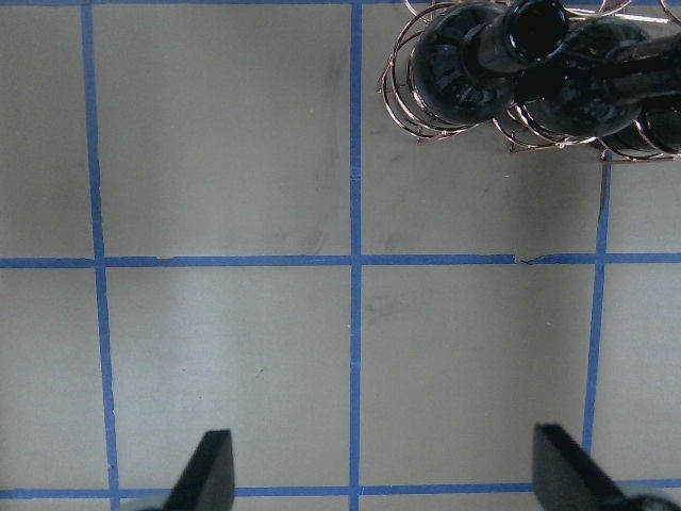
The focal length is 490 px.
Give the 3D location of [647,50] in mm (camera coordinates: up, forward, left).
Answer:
(100, 242, -149)

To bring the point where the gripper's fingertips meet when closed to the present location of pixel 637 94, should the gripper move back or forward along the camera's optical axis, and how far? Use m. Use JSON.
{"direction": "forward", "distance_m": 0.103}

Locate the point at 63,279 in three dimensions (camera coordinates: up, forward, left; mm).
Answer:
(-26, 469, 271)

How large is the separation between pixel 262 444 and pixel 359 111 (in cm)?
34.1

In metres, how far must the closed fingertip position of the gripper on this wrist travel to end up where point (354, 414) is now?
0.350

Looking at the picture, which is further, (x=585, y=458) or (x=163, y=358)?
(x=163, y=358)

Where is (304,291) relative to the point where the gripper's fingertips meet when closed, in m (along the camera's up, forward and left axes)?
(0.022, 0.316, 0.052)

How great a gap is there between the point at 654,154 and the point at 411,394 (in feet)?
1.006

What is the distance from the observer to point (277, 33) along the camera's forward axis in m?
0.444

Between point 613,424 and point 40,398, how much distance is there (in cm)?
57.6

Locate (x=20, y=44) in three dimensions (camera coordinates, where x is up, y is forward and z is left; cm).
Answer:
(18.8, 44.0, 29.5)

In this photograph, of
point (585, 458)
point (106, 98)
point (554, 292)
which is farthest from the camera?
point (554, 292)

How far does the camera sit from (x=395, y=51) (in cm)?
36.0

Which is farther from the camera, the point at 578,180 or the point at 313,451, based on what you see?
the point at 313,451

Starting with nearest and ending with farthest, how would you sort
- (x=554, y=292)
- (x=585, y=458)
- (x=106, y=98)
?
(x=585, y=458) → (x=106, y=98) → (x=554, y=292)

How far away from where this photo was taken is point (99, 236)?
465 mm

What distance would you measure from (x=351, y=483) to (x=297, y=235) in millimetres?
261

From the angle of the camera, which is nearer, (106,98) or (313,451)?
(106,98)

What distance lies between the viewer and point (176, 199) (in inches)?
18.18

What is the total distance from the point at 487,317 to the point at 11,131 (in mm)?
482

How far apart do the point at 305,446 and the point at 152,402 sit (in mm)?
159

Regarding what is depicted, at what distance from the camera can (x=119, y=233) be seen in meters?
0.465

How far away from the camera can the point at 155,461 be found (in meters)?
0.496

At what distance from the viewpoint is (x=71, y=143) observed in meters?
0.453

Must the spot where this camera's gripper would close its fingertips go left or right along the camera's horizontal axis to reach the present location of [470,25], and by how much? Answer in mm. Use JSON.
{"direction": "right", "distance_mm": 61}

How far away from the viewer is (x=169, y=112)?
0.451 meters

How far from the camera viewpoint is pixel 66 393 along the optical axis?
0.484 meters
